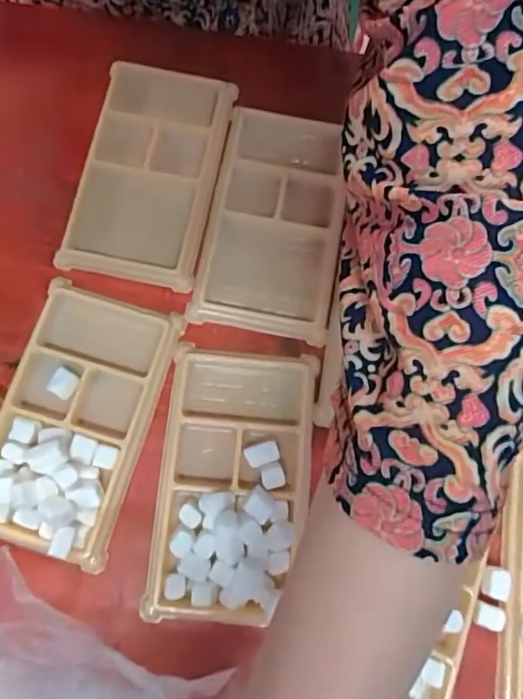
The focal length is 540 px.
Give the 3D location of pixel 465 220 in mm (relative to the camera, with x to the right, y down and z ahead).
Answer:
(54, -34, 141)

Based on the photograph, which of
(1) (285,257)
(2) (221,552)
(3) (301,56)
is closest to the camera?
(2) (221,552)

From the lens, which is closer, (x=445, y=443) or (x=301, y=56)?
(x=445, y=443)

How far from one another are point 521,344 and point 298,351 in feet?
0.566

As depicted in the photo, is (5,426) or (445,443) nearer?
(445,443)

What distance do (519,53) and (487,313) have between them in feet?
0.215

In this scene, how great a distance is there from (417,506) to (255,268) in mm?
195

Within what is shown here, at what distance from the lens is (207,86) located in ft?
1.049

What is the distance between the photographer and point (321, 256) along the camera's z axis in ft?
1.005

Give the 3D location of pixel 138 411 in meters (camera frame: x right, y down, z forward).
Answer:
(-0.065, 0.032, 0.286)

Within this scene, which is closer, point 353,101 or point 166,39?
point 353,101

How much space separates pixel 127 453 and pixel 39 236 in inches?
5.28

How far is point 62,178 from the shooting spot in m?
0.313

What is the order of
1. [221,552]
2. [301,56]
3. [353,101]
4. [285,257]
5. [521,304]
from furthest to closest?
[301,56] > [285,257] > [221,552] > [353,101] > [521,304]

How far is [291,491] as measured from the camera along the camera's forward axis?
0.282 m

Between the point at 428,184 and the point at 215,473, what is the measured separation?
0.197 metres

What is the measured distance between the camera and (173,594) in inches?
10.62

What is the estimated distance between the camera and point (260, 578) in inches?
10.63

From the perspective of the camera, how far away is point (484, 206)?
138mm

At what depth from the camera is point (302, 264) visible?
307mm

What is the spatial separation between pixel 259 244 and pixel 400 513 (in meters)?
0.200

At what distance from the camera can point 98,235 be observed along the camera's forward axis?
0.309m

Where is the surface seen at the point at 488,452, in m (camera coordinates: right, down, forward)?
(0.058, 0.026, 0.139)
